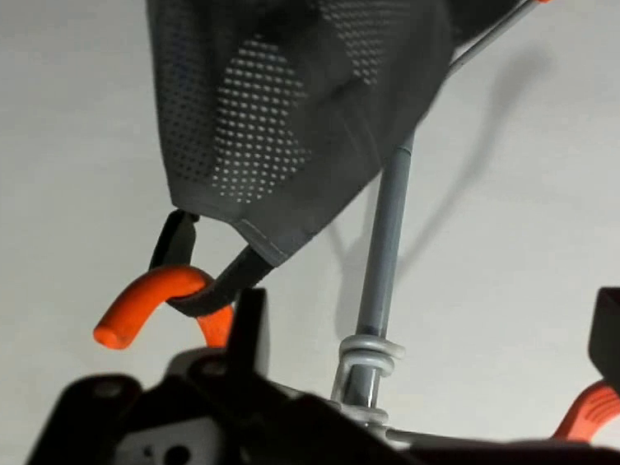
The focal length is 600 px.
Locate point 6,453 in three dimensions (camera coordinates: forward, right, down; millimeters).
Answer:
(629, -317, 232)

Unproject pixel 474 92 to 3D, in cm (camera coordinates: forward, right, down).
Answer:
(85.8, 23.3, -19.7)

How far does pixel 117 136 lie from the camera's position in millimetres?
815

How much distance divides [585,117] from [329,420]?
856 millimetres

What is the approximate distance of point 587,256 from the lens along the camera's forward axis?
74.3cm

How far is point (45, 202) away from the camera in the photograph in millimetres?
767

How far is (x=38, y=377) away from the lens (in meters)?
0.667

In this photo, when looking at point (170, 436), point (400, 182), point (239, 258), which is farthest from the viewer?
point (400, 182)

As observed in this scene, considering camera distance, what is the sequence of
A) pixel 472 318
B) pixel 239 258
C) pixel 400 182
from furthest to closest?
1. pixel 472 318
2. pixel 400 182
3. pixel 239 258

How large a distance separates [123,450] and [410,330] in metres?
0.621

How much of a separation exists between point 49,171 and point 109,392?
753 millimetres

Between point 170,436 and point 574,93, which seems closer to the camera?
point 170,436

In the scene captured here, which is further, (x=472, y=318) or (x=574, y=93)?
(x=574, y=93)

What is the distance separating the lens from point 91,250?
0.736m

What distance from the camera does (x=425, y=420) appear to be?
0.651 meters

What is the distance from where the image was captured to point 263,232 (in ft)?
0.876

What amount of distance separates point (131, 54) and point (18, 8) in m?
0.191

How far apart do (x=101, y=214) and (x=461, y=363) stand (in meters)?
0.472

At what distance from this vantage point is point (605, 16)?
91.7 centimetres

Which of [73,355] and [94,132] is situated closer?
[73,355]

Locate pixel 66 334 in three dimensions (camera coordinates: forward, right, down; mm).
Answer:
(689, -277, 117)

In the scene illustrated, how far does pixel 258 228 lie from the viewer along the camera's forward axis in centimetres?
26.6

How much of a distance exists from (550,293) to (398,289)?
0.604 ft
